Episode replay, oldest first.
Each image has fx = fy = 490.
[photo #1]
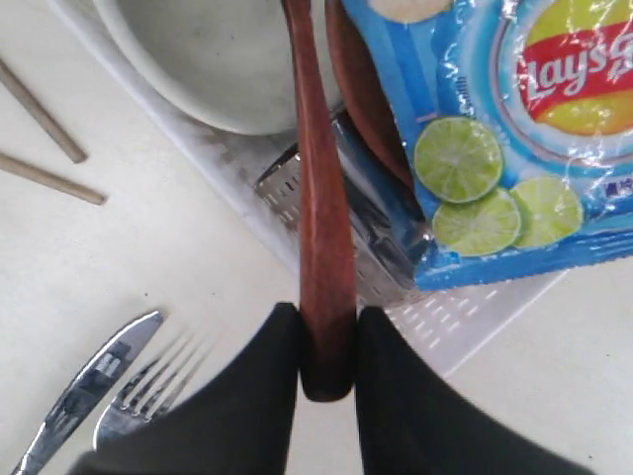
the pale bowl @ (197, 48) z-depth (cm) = 22
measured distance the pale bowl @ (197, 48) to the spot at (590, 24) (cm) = 16
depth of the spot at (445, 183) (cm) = 14
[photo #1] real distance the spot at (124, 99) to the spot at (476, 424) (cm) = 21
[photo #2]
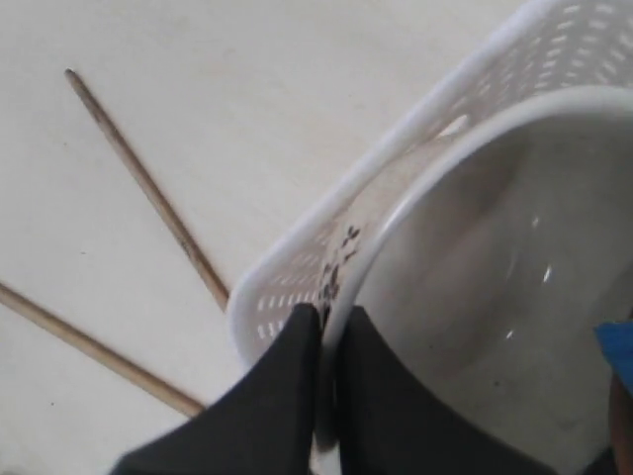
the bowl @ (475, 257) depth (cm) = 18
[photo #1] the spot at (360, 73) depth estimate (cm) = 15
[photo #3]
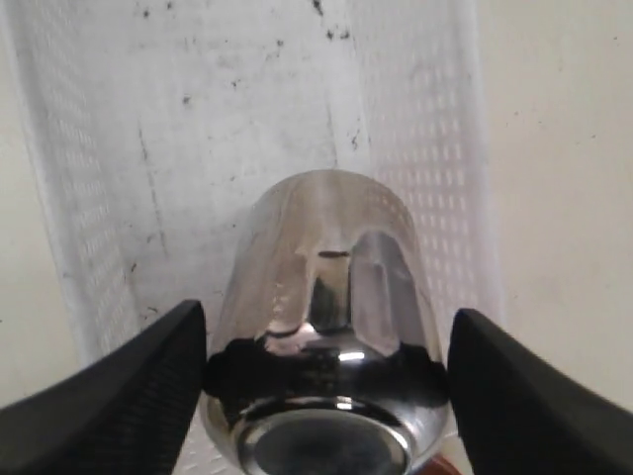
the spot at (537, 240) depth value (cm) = 31
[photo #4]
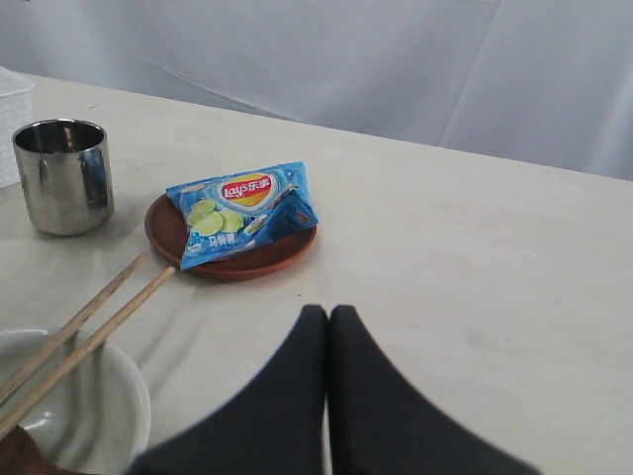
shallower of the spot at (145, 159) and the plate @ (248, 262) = plate @ (248, 262)
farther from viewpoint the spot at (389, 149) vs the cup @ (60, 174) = spot at (389, 149)
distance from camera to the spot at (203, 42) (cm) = 93
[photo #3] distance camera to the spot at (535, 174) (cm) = 30
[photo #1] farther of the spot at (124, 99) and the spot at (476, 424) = spot at (124, 99)
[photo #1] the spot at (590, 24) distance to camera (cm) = 12
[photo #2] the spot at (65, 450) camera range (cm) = 25
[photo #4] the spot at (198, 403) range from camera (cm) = 30
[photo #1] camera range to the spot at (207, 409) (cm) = 7
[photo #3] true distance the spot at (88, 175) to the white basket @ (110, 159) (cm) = 1
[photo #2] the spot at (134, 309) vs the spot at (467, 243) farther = spot at (134, 309)
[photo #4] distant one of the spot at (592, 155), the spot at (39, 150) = spot at (592, 155)
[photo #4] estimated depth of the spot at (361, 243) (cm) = 46
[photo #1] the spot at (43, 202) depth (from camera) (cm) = 23
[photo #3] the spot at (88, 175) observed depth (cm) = 22
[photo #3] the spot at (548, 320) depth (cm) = 31
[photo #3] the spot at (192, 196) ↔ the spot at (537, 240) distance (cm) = 21
